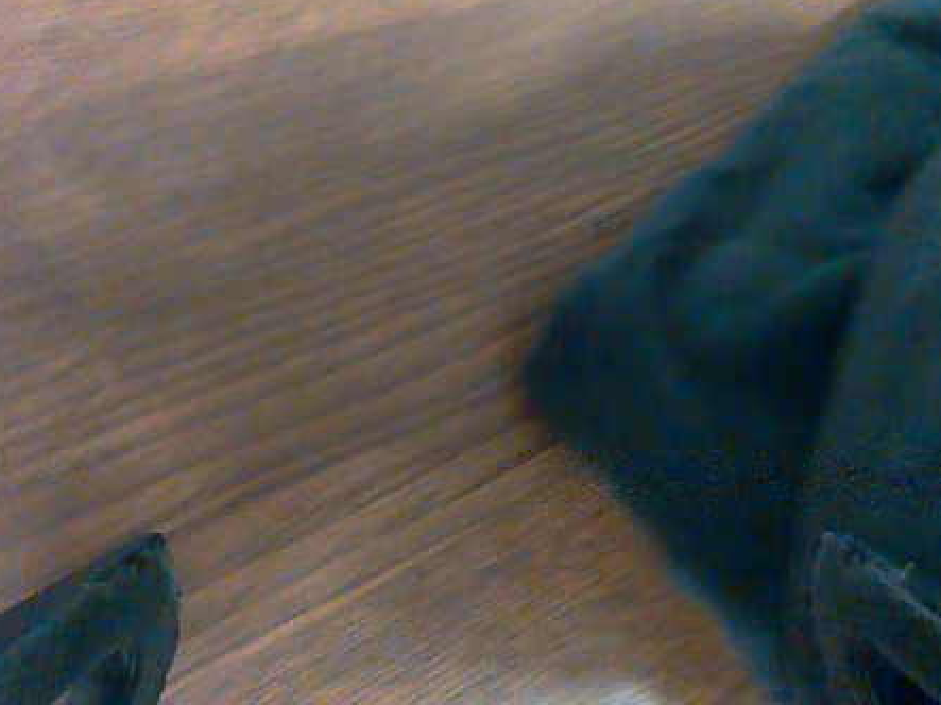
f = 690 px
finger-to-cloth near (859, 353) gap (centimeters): 6.8
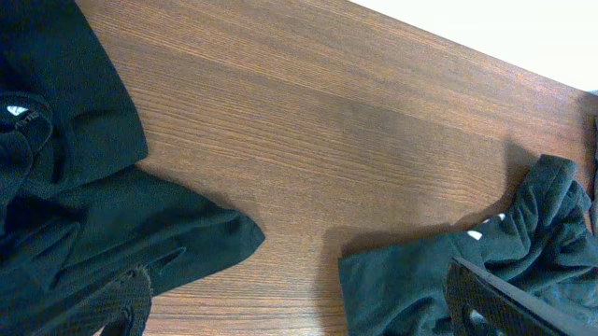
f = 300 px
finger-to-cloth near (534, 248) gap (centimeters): 43.8
